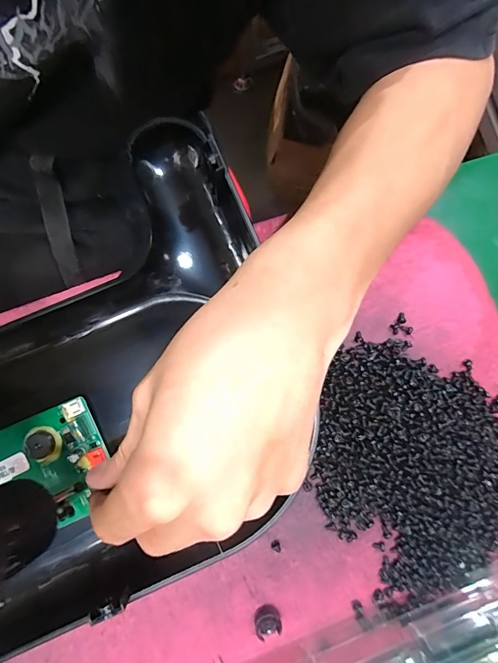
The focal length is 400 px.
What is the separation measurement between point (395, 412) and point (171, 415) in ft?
0.44

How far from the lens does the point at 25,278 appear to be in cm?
43.9

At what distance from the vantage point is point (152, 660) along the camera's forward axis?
217 millimetres

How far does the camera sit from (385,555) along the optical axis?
0.22 meters

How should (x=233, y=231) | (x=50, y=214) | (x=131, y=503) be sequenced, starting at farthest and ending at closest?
(x=50, y=214) > (x=233, y=231) > (x=131, y=503)

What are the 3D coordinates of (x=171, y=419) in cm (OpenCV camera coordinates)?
(-2.6, 3.0, 13.4)

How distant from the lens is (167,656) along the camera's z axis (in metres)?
0.22

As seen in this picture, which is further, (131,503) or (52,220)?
(52,220)

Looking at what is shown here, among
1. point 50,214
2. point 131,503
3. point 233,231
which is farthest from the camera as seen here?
point 50,214

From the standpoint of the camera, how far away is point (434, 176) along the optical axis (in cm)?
19.5

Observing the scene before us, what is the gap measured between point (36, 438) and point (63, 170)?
0.28 meters

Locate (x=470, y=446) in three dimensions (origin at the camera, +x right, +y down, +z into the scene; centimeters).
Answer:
(12.1, 6.3, 21.7)

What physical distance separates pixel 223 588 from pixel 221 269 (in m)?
0.18

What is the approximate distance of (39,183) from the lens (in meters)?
0.38

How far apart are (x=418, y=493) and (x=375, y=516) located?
0.03m

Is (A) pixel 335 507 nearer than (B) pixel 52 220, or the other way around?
(A) pixel 335 507

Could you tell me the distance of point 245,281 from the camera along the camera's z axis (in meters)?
0.15

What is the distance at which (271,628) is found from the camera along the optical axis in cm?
21.3

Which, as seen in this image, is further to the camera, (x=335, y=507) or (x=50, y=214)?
(x=50, y=214)

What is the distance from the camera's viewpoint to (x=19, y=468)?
21.0 centimetres

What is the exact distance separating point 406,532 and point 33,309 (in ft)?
0.80

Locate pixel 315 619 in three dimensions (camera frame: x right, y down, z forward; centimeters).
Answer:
(3.7, 16.1, 22.2)

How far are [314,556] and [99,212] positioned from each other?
0.36 meters
